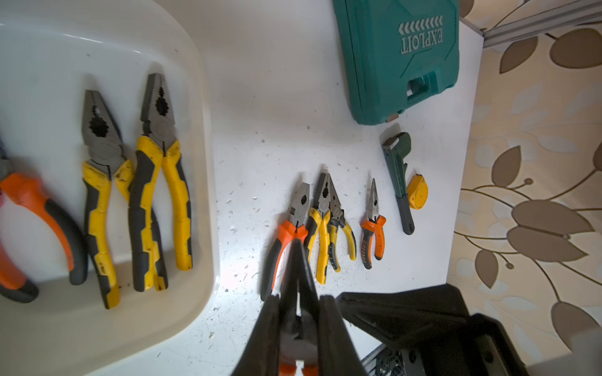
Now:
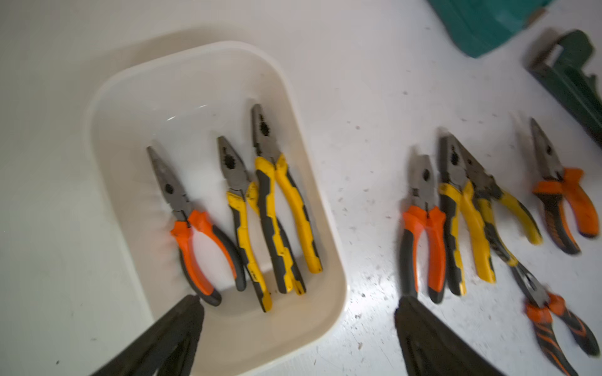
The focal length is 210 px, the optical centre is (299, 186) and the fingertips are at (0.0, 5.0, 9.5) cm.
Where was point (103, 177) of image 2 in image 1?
out of view
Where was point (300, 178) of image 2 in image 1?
[192, 172]
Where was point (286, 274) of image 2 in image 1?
[148, 272]
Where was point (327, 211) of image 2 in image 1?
[212, 210]
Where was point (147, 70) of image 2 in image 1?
out of view
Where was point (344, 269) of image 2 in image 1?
[214, 267]
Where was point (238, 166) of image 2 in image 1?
[111, 136]
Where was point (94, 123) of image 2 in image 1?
out of view
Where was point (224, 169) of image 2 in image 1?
[87, 133]
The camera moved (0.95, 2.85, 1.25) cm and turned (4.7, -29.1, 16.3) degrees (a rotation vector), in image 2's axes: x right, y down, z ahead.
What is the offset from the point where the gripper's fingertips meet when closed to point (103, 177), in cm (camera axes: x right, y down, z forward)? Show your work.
Same point in image 1: out of view, so can't triangulate
Estimated depth ~ 16.1 cm
Right of the camera = (x - centre x) * depth / focal length = (103 - 299) * 16.1 / 210 = -15.0 cm
Down from the camera = (y - centre y) * depth / focal length = (177 - 186) * 16.1 / 210 = -0.7 cm
From the fingertips = (right, down, depth) - fingertips = (-15.0, -0.7, 16.1) - (0.0, 5.0, 9.5) = (-15.0, -5.7, 6.6) cm
Between the fingers? no
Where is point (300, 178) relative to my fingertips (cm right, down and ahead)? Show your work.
Same point in image 1: (192, 172)
Lens distortion: small
Without the rotation = (192, 172) rotated by (-4.7, 29.1, -16.3) degrees = (308, 203)
Shift in y = 203 - 178 = 25 px
Pixels from centre = 203 - 186 = 17 px
Depth = (focal length * move down - pixels from centre * move ahead) / shift = (210 * 2.85 - 17 * 1.25) / 25 = (598.5 - 21.25) / 25 = 577.25 / 25 = 23.1 cm
Right of the camera = (x - centre x) * depth / focal length = (300 - 299) * 23.1 / 210 = 0.1 cm
Down from the camera = (y - centre y) * depth / focal length = (178 - 186) * 23.1 / 210 = -0.9 cm
From the fingertips = (right, down, depth) - fingertips = (0.1, -0.9, 23.1) - (0.0, 5.0, 9.5) = (0.1, -5.9, 13.6) cm
Between the fingers? no
